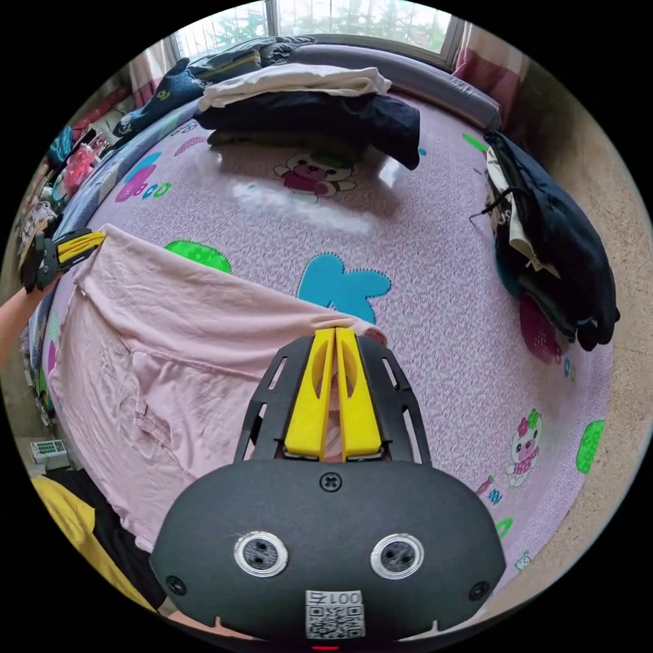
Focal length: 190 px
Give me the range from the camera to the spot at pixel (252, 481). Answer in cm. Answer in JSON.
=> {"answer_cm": 4.3}
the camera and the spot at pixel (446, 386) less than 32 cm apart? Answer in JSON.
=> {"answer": true}
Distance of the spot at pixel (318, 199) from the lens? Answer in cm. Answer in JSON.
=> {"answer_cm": 21.1}
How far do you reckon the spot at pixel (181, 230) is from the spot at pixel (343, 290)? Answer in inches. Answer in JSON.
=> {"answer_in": 9.3}
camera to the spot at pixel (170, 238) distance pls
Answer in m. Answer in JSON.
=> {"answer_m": 0.194}
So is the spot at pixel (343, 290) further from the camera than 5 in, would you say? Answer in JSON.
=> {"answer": true}
